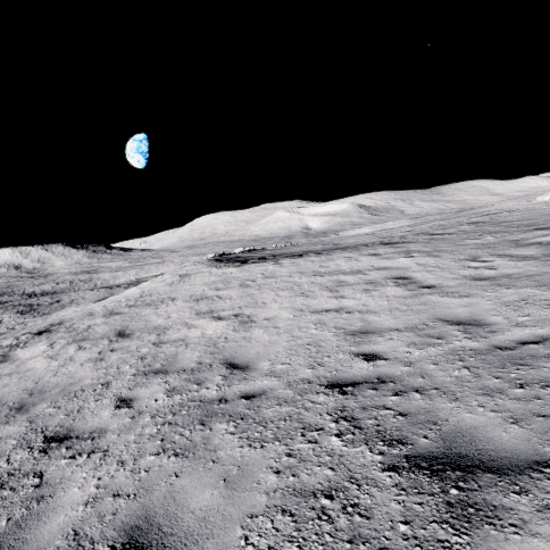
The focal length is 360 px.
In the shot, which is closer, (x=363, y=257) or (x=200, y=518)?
(x=200, y=518)

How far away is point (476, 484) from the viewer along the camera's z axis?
8.59 ft

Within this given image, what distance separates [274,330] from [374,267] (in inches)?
209

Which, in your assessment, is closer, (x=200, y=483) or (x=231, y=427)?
(x=200, y=483)

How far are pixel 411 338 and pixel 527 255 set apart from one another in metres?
6.32

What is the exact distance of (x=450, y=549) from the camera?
2150 millimetres

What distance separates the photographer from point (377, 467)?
3.07m

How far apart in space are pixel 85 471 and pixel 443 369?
4.56 metres

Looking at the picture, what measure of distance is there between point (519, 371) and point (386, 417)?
6.03 ft

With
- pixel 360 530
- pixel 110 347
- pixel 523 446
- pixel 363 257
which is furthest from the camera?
pixel 363 257

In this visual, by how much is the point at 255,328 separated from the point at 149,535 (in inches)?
235

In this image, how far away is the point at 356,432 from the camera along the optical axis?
371 centimetres

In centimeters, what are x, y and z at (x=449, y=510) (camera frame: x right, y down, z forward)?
(121, 163, 244)

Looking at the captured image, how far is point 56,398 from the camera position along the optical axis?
7.10 meters

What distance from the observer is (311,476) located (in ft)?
10.3

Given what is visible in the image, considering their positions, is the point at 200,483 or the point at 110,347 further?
the point at 110,347

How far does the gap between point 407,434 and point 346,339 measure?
3386 millimetres

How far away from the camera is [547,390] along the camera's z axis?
3.69 metres

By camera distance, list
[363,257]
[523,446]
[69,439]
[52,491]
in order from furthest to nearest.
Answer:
[363,257] → [69,439] → [52,491] → [523,446]

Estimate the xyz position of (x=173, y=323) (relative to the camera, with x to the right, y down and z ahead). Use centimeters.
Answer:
(-303, 147, 1107)

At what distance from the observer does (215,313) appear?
11.1 metres

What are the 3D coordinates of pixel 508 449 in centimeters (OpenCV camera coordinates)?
(195, 146, 292)

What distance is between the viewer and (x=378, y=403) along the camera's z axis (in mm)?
4217
